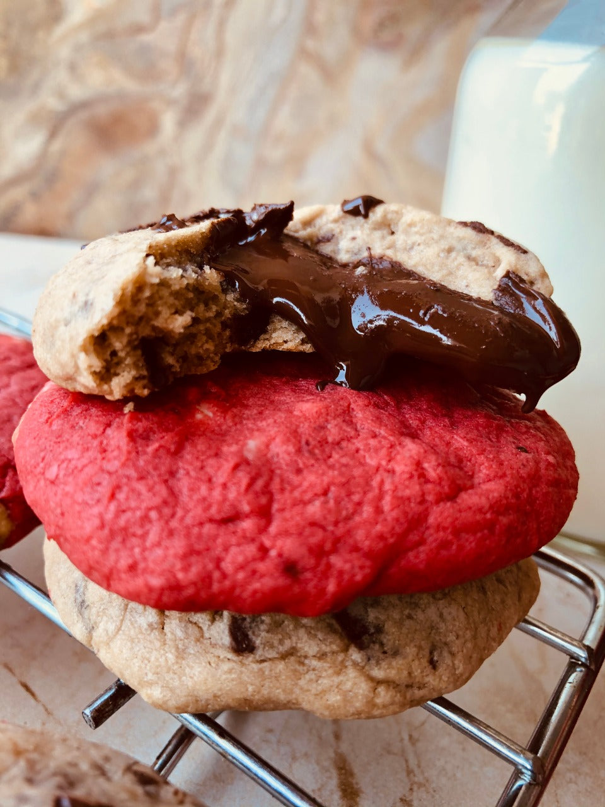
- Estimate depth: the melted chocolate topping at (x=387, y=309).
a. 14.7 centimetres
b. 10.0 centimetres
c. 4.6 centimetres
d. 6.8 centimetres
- a
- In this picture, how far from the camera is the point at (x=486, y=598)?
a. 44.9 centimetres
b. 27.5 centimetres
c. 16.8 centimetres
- c
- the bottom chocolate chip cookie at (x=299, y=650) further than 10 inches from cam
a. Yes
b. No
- b
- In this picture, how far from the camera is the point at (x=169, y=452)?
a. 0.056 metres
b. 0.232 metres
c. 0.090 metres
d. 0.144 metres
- d
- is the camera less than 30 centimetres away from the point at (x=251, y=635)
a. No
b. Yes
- b
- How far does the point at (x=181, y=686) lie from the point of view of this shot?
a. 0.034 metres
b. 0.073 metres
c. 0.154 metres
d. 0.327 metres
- c
